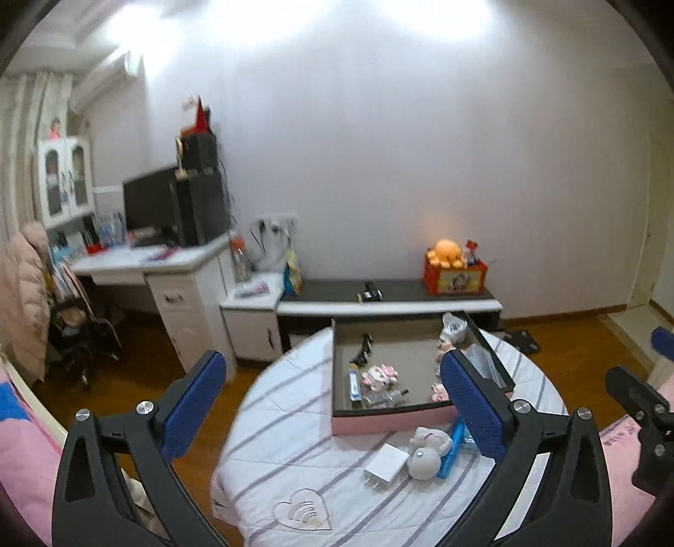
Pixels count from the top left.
- Distance of pixel 250,353 from the lens? Reply in plain English.
- Pixel 250,353 appears at a camera distance of 1.36 meters.
- Could you estimate how far pixel 314,316 is from the camera? Reply in plain English.
- Measured from the camera, pixel 314,316 is 1.23 meters away.
- How much farther off is pixel 261,354 than pixel 180,208? Reply in plain English.
- With pixel 180,208 set to zero depth, pixel 261,354 sits at 0.26 meters.
- So how far is pixel 477,438 from pixel 148,194? Reply in plain English.
- Pixel 477,438 and pixel 148,194 are 1.75 meters apart.
